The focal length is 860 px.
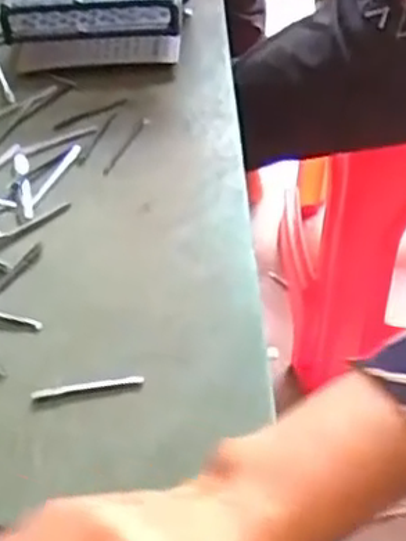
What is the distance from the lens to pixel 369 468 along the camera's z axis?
0.318 meters

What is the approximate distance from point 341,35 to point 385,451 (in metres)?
0.596

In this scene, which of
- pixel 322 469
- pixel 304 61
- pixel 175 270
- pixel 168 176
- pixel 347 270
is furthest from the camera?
pixel 347 270

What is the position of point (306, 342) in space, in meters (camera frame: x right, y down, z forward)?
(0.144, 0.099, 1.220)

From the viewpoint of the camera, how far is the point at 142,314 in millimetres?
563

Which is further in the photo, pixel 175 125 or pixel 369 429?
pixel 175 125

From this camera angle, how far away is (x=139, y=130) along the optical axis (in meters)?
0.692

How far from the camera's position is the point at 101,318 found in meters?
0.562

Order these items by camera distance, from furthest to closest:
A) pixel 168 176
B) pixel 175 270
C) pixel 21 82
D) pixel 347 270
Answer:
pixel 347 270 → pixel 21 82 → pixel 168 176 → pixel 175 270

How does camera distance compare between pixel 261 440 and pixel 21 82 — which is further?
pixel 21 82

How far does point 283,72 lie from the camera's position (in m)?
0.853

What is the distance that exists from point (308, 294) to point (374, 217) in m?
0.207

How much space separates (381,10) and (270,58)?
0.398 ft

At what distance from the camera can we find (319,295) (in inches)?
45.59

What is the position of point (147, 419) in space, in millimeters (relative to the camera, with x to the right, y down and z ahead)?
(-33, 87, 515)

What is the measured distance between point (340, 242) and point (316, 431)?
29.77 inches

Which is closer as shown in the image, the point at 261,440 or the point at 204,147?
the point at 261,440

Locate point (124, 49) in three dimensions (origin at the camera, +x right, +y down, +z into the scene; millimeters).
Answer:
(-69, -193, 734)

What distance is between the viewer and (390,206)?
3.211ft

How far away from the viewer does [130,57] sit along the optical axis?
73.9cm

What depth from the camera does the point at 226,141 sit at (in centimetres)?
67.3

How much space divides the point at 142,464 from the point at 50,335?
0.112 metres
